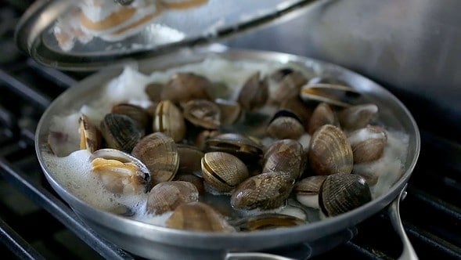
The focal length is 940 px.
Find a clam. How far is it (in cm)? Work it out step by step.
Location: (266, 222)
Endpoints: (230, 223), (304, 220)
Apparent size = sqrt((304 - 230)**2 + (223 - 220)**2) = 74 px
Physical size ~ 4.8 cm
Depth = focal length * physical size / apparent size = 940 * 4.8 / 74 = 61.0 cm
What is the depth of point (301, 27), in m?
0.870
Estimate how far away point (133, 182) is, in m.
0.648
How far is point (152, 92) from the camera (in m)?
0.804
